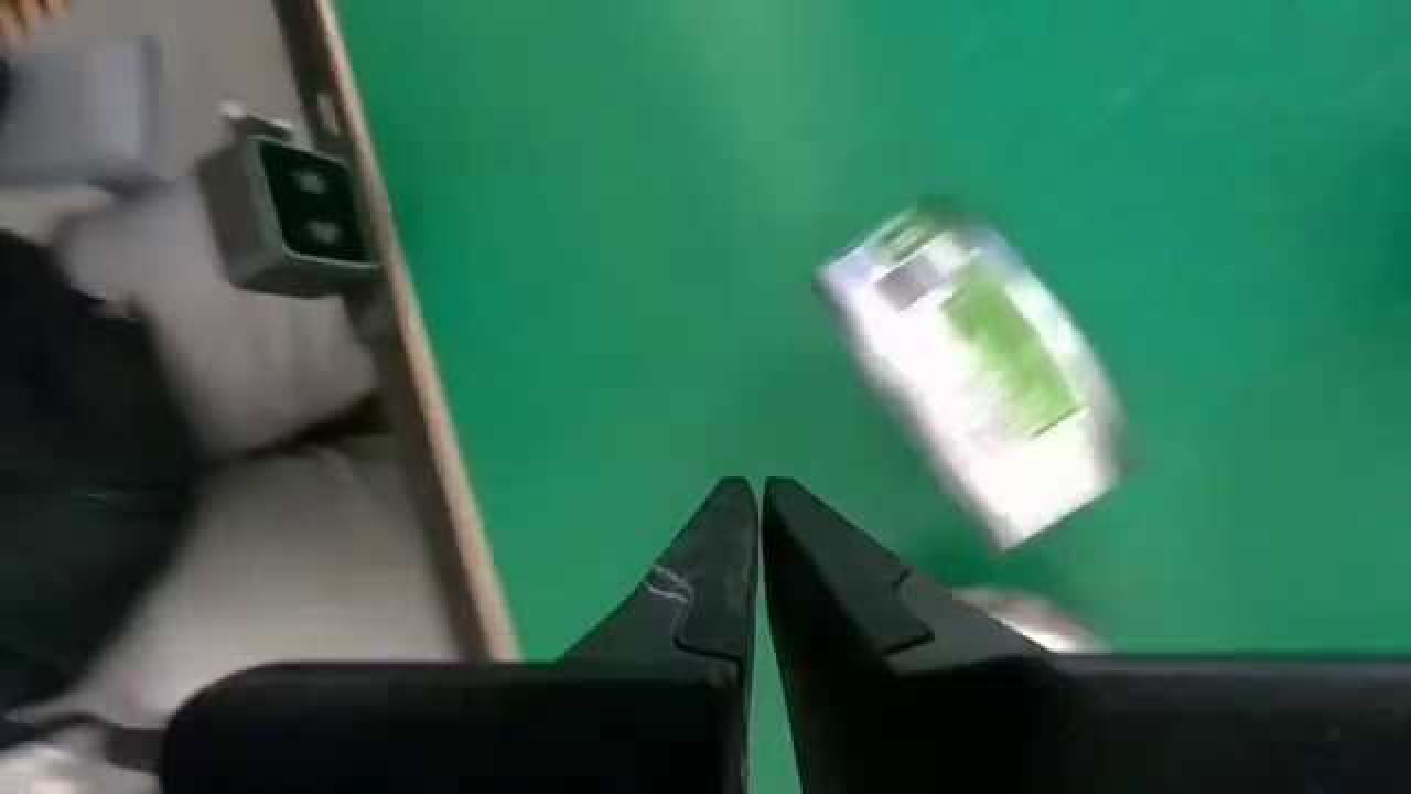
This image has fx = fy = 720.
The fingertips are 125mm off the tabletop.
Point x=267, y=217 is 53mm above the tabletop.
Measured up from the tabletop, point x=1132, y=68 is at 0mm.
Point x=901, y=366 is 83mm above the tabletop.
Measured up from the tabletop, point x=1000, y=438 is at 83mm.
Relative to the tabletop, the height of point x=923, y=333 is 82mm.
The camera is 233mm above the tabletop.
